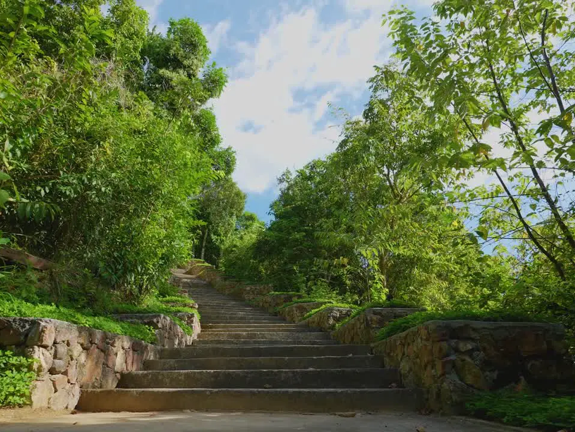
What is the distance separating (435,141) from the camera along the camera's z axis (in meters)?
7.79

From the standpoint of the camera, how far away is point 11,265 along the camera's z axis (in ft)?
12.9

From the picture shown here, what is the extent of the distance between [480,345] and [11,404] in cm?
379

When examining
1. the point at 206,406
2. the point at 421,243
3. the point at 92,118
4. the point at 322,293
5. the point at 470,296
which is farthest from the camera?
the point at 322,293

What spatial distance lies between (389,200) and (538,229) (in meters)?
4.00

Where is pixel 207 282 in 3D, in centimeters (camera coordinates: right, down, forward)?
(-363, 302, 1778)

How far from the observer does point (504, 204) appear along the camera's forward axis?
4.73 metres

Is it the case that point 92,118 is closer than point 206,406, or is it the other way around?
point 206,406

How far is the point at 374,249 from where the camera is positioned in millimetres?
6335

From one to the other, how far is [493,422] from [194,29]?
1650 cm

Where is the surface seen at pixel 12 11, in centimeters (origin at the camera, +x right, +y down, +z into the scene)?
(-410, -305, 569)

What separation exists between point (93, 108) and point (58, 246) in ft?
5.60

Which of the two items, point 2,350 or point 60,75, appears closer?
point 2,350

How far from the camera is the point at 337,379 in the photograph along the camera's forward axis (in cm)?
420

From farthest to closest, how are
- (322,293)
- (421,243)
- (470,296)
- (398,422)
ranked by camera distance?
1. (322,293)
2. (421,243)
3. (470,296)
4. (398,422)

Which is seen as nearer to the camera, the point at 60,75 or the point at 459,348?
the point at 459,348

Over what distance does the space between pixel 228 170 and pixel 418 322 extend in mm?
17104

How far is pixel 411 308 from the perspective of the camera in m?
5.47

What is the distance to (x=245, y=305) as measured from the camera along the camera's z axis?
12.3 m

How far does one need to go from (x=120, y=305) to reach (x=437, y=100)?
15.0 ft

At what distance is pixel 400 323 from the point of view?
438 centimetres

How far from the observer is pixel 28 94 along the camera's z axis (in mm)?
4170

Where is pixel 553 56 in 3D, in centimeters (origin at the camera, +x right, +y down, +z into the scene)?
(282, -170, 442)
